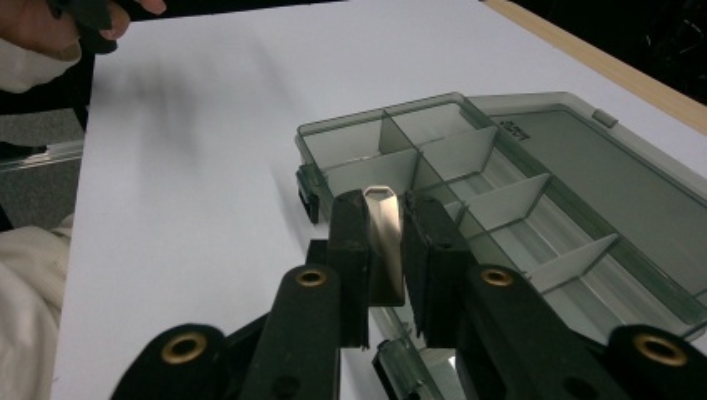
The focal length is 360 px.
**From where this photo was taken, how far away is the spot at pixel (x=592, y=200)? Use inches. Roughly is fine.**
It's about 10 inches away.

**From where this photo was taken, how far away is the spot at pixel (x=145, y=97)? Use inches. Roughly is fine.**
It's about 13 inches away.

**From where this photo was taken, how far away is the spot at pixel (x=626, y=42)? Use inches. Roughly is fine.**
It's about 51 inches away.

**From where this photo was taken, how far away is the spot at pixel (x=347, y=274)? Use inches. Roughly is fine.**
It's about 3 inches away.

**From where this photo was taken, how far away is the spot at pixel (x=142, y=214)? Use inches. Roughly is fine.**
It's about 9 inches away.

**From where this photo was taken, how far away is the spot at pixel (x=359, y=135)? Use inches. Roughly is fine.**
It's about 10 inches away.

